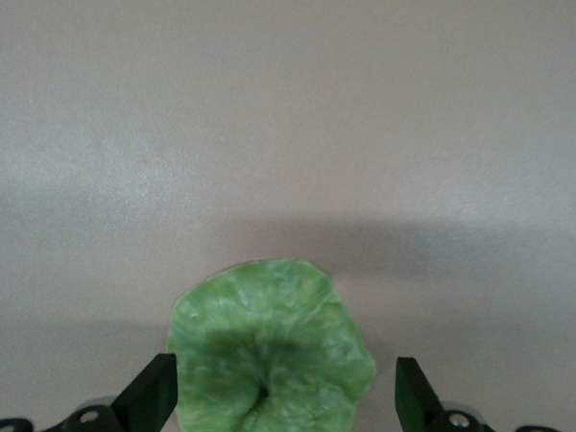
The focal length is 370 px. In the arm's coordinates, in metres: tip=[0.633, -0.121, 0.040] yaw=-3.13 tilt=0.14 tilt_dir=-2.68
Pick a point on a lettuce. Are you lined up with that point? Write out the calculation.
Lettuce: pixel (269, 354)
Going straight down, the gripper lands at: (282, 349)
Gap right in the picture ≈ -0.008 m
Gap up in the picture ≈ -0.003 m
Picture right, in the arm's axes = (cos(yaw), sin(yaw)) = (cos(-3.13), sin(-3.13)) = (-1.000, -0.012)
Picture up, in the arm's axes = (-sin(yaw), cos(yaw)) = (0.012, -1.000)
Move = gap right × picture right + gap up × picture up = -0.008 × (-1.000, -0.012) + (-0.003) × (0.012, -1.000) = (0.008, 0.003) m
Goal = tip + move = (0.633, -0.121) + (0.008, 0.003) = (0.641, -0.118) m
Length of the move = √(0.008² + 0.003²) = 0.009 m
Lined up (within 0.02 m)? 0.009 < 0.02, so yes
